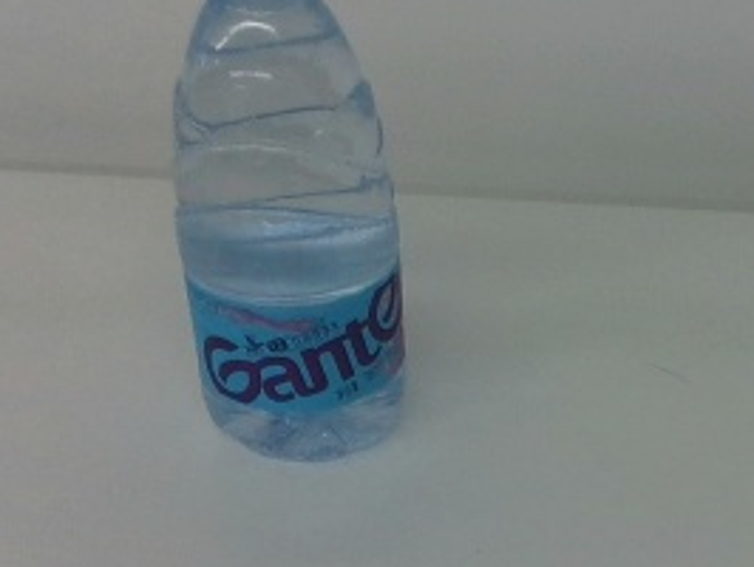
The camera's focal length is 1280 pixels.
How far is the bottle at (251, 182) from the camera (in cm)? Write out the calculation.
Actual size ≈ 6.0 cm
Edges: (177, 192), (383, 167)
Apparent size = √((383 - 177)² + (192 - 167)²) = 208 px
Depth = focal length · actual size / apparent size = 1280 · 6.0 / 208 = 36.9 cm
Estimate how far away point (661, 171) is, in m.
0.644
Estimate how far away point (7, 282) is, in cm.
50.1
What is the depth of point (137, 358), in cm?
46.0
